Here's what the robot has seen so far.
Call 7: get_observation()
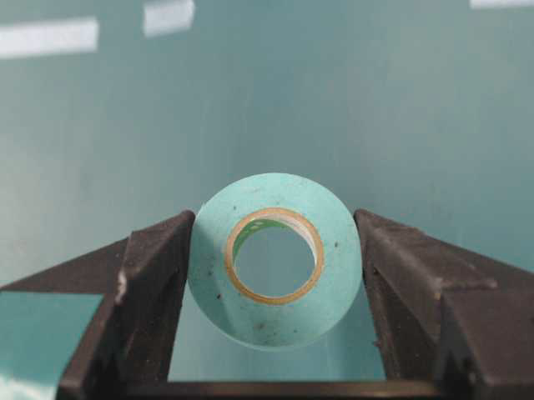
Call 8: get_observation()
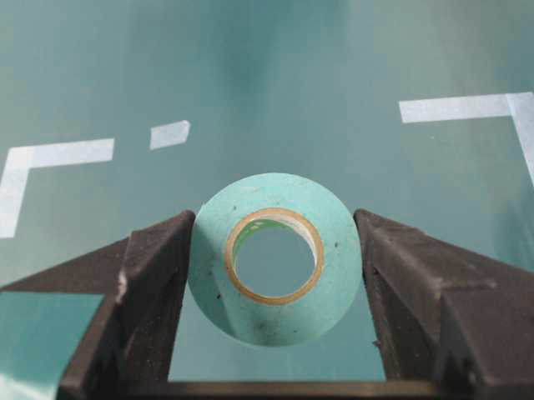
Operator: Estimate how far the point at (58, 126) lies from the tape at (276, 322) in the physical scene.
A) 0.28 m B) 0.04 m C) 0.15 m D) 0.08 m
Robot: A)
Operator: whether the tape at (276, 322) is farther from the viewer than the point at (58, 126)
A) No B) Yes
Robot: A)
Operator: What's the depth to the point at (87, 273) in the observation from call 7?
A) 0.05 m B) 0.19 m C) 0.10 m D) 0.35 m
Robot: C)
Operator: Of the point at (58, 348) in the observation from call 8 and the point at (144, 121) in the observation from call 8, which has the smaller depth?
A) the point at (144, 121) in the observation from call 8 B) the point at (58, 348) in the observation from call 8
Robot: B)
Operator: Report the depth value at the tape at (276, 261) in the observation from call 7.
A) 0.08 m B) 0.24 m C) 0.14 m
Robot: B)
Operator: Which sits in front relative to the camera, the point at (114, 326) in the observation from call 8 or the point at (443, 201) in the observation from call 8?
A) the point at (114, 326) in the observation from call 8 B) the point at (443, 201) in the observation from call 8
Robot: A)
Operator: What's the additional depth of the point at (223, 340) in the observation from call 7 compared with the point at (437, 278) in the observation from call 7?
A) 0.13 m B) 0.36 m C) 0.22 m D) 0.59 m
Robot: A)
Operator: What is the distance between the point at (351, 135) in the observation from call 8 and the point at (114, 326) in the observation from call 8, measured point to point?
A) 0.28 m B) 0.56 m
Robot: A)
